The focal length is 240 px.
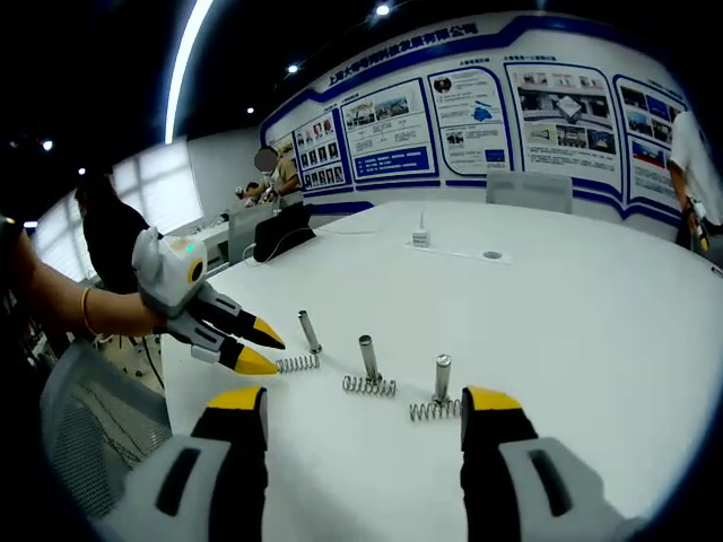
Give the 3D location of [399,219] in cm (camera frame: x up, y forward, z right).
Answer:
(21.6, 83.9, 12.2)

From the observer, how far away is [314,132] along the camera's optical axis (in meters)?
2.940

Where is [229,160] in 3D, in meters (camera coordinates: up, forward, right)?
(2.314, 3.672, -2.656)

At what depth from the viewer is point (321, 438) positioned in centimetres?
17.4

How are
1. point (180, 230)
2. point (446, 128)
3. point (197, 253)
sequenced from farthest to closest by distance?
point (180, 230)
point (446, 128)
point (197, 253)

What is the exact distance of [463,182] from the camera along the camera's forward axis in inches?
78.76

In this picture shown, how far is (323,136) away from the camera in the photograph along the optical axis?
113.16 inches

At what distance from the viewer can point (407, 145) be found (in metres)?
2.186

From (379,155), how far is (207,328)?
8.988 ft

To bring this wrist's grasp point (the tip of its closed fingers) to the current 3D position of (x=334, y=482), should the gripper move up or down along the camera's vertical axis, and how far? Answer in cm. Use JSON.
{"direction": "down", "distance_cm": 9.7}

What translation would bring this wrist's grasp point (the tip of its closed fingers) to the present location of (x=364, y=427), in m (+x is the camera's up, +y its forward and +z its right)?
(-0.069, 0.056, -0.005)

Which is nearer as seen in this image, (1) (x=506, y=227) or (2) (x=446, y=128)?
(1) (x=506, y=227)

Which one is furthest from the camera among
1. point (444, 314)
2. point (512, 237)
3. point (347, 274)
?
point (512, 237)

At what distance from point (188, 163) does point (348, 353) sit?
15.776 feet

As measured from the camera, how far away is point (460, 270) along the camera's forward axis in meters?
0.415

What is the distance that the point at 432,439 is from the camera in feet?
0.516

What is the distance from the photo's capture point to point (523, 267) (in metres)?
0.380

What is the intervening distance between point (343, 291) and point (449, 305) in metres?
0.184

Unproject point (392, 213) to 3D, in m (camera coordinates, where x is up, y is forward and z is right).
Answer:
(0.269, 0.951, 0.110)

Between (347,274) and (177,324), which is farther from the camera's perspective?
(347,274)

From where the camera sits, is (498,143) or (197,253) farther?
(498,143)

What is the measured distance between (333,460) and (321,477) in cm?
1.9

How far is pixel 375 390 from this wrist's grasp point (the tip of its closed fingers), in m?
0.106

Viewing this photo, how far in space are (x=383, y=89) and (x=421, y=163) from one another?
3.187ft

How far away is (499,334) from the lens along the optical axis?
0.816 ft

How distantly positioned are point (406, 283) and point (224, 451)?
14.82 inches

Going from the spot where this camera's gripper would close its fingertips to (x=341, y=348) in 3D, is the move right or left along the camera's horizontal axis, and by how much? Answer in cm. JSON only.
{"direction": "left", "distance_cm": 3.4}
